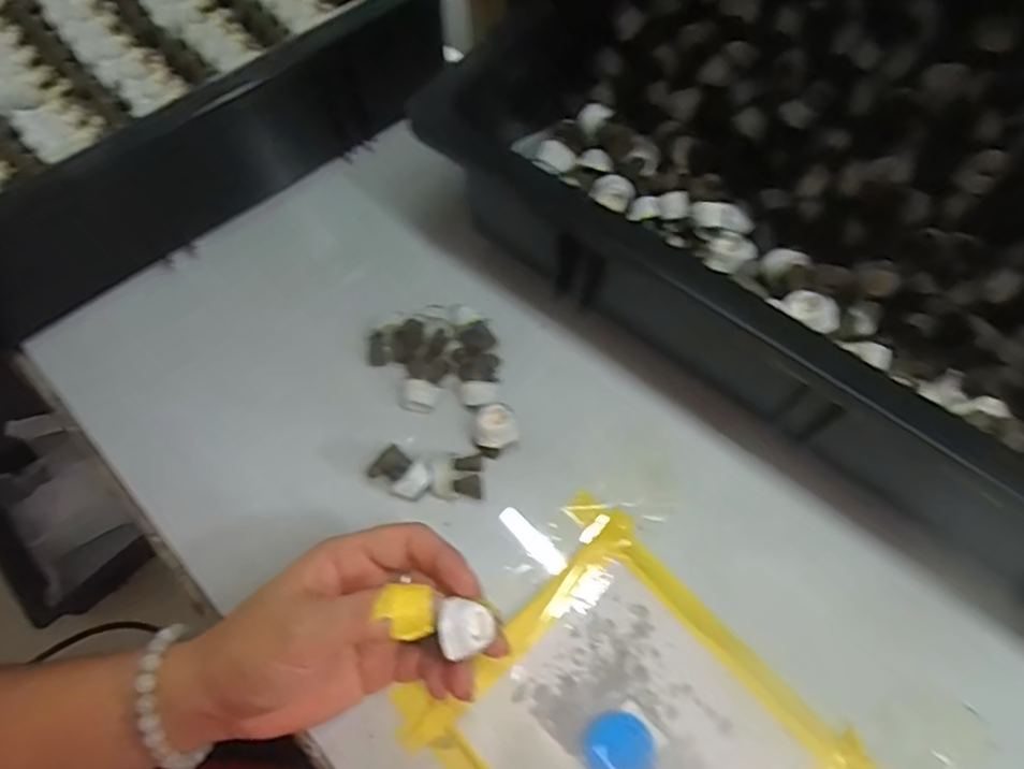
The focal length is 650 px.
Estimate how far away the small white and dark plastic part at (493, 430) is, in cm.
32.7
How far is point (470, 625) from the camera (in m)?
0.253
